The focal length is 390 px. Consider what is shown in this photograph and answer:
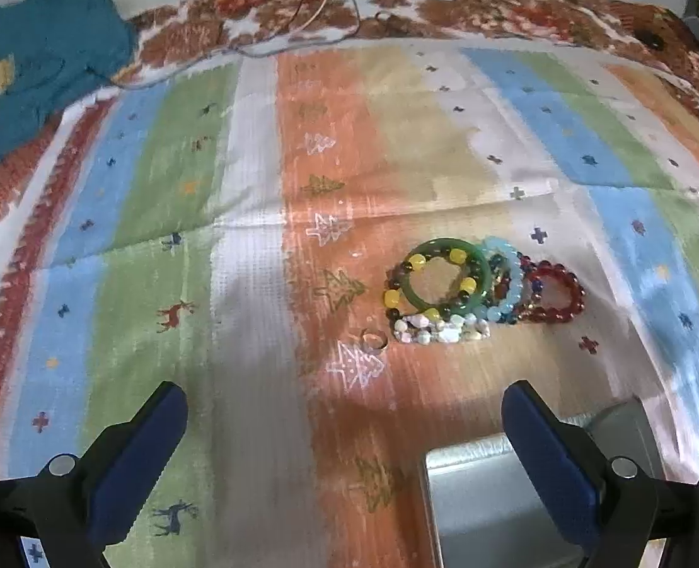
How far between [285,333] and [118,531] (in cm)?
22.1

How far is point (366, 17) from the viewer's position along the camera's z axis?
64.1cm

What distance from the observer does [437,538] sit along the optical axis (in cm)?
14.9

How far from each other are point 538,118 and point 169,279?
489mm

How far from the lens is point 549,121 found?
0.444 m

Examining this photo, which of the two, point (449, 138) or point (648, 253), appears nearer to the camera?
point (648, 253)

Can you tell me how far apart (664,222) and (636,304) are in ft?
0.495

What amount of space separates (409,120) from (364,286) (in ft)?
0.809

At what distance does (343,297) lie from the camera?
30.2cm

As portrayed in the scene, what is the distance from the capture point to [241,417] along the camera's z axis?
0.244 metres

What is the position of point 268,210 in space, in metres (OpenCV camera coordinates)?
(-0.076, -0.070, 0.357)

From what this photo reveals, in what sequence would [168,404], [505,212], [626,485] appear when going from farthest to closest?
[505,212]
[168,404]
[626,485]

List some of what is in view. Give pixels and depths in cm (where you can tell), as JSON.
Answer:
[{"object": "striped cloth", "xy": [244, 254], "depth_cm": 32.6}, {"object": "small ring", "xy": [371, 340]}, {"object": "teal garment", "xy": [48, 52], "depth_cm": 51.9}, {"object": "tin", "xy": [490, 519], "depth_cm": 20.3}]

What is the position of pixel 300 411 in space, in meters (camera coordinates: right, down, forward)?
(-0.032, 0.085, 0.246)

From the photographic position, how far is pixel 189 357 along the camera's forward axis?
27.3 cm

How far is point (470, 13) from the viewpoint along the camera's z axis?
660 mm

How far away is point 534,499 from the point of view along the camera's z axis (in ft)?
0.673

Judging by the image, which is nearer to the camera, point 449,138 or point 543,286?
point 543,286
